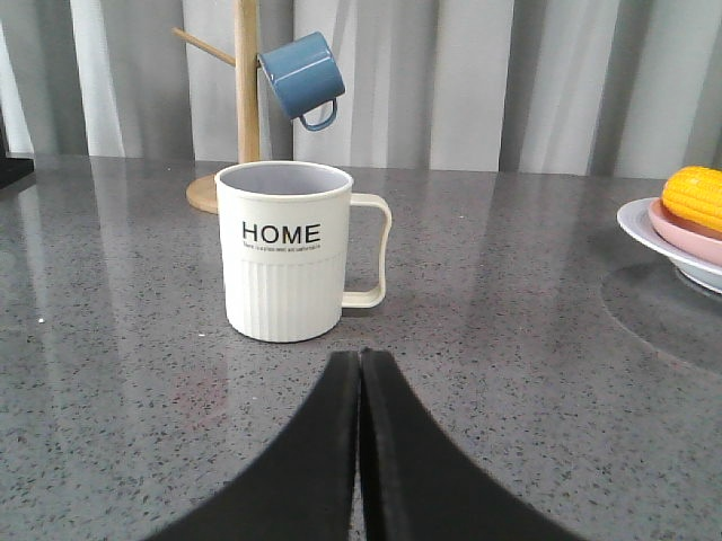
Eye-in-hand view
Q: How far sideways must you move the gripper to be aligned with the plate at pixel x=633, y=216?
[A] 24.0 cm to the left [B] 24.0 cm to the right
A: [B] 24.0 cm to the right
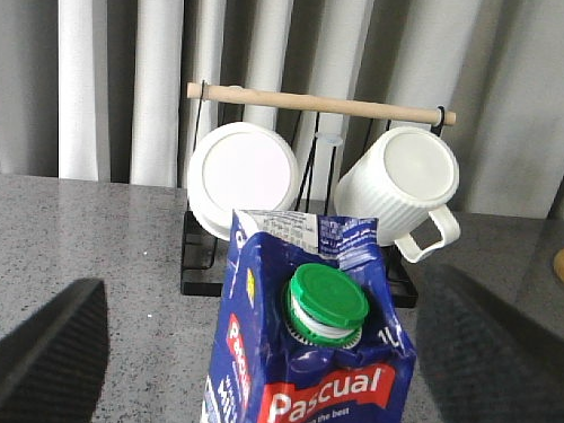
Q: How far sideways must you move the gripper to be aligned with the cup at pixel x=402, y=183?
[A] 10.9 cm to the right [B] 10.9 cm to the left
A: [A] 10.9 cm to the right
